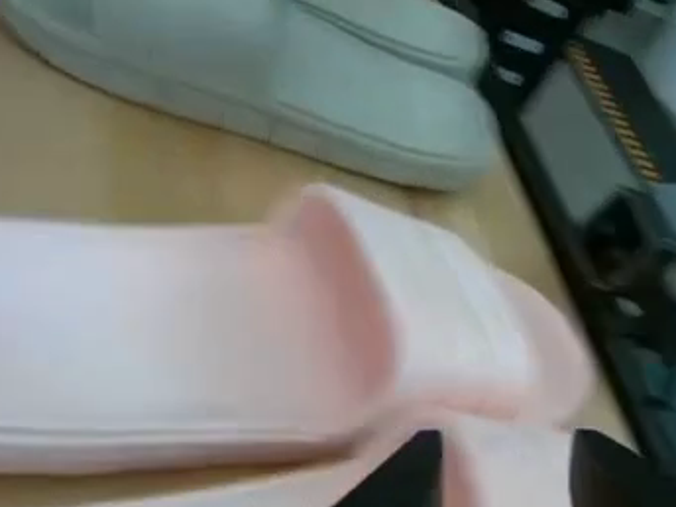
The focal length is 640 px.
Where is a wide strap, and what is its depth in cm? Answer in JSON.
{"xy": [197, 34], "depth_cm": 26.5}
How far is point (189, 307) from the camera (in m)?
0.212
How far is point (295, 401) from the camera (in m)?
0.207
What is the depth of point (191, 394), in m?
0.193
